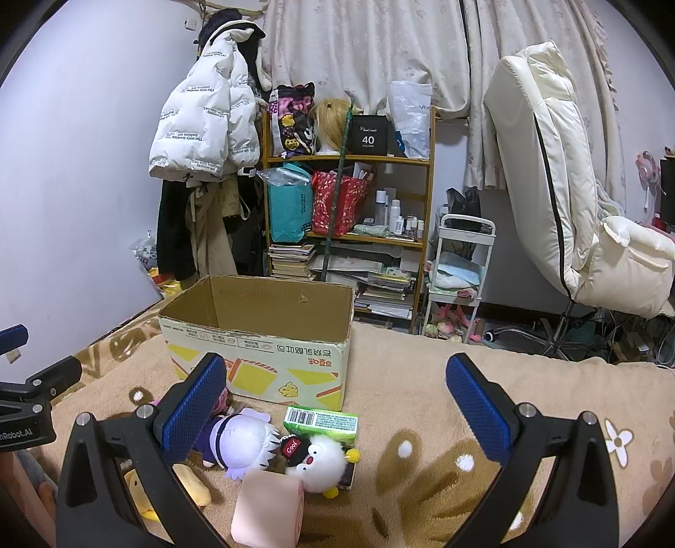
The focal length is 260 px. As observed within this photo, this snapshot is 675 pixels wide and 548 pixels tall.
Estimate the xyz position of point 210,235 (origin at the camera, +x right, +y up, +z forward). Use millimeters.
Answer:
(-570, 200, 1068)

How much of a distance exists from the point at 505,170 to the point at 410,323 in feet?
2.546

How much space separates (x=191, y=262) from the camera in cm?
105.9

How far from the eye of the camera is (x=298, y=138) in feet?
3.130

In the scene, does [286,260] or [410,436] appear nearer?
[410,436]

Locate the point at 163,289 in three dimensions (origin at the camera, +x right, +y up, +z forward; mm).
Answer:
(-839, -49, 1062)

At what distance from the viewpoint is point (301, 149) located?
3.218ft

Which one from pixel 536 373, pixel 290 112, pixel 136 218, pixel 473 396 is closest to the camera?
pixel 473 396

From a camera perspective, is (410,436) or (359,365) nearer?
(410,436)

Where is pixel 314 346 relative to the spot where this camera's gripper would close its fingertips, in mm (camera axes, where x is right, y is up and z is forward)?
(-23, -31, 126)

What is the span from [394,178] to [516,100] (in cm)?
71.7

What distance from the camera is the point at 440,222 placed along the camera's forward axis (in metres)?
0.822

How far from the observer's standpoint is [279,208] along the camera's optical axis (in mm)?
1007

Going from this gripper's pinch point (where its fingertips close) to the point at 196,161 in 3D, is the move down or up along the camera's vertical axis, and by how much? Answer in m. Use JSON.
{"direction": "up", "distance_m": 0.429}

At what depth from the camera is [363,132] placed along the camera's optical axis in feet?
2.863

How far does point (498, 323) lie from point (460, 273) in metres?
0.537

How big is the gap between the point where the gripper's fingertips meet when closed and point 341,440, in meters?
0.151

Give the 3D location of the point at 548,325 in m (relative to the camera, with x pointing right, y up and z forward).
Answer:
(1.006, -0.217, 0.920)

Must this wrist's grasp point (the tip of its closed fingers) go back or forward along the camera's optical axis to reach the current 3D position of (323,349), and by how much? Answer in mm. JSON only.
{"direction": "forward", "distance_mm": 127}

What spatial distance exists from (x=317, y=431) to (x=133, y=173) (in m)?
1.327

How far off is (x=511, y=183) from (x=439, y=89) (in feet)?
1.617

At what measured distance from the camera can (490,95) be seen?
0.666m

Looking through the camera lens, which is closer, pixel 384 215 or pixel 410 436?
pixel 410 436

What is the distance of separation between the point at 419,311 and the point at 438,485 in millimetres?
946

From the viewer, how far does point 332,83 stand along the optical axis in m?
0.960

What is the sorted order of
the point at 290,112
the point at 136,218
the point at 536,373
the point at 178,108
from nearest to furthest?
the point at 536,373 < the point at 178,108 < the point at 290,112 < the point at 136,218

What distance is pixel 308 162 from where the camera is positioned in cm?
99.8
